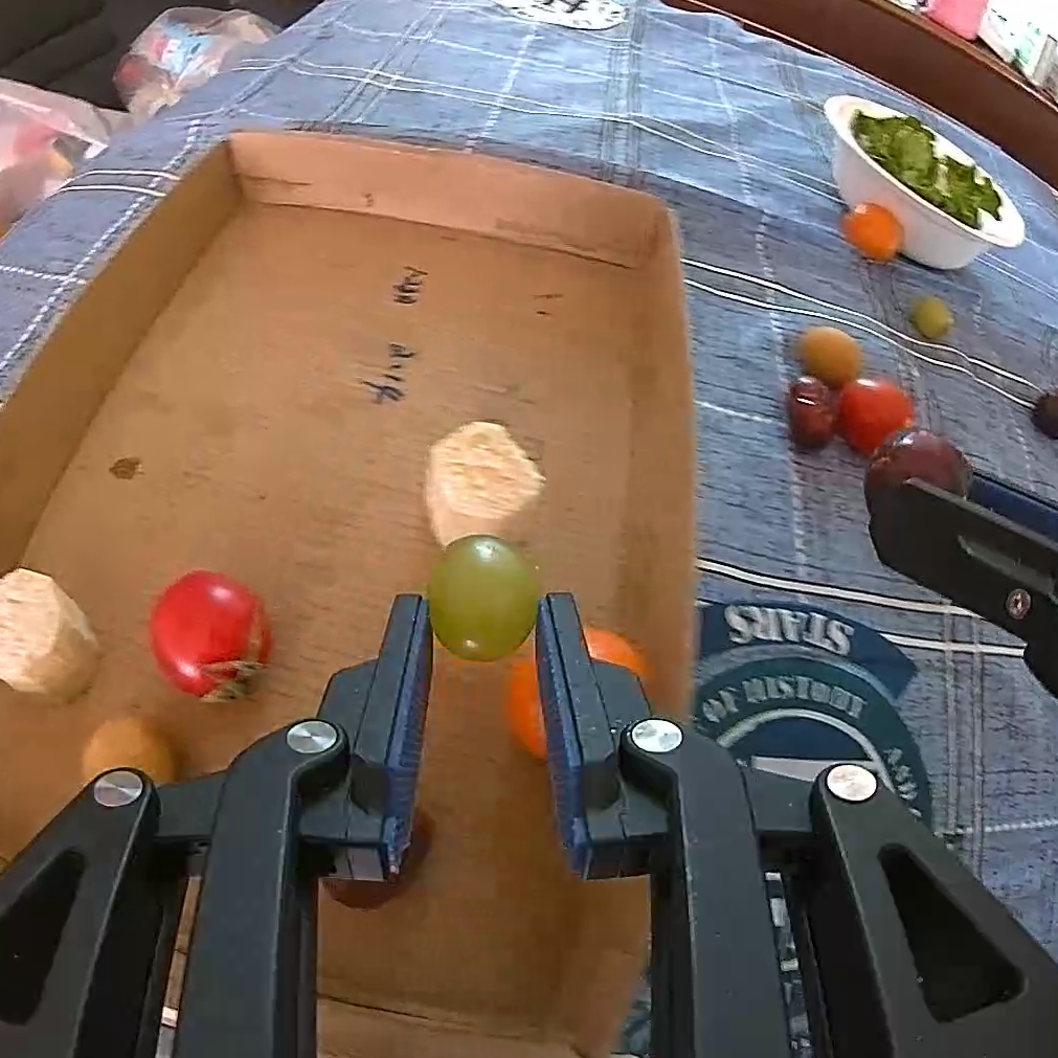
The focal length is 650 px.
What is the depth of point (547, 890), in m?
0.14
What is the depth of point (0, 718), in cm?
14.2
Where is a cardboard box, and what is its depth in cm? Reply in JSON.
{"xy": [242, 400], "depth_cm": 21.5}
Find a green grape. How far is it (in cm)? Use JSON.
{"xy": [480, 589], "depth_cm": 11.6}
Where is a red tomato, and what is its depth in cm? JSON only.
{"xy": [207, 622], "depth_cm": 14.4}
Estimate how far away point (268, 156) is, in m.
0.26
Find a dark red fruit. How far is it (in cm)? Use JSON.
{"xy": [917, 452], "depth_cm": 11.5}
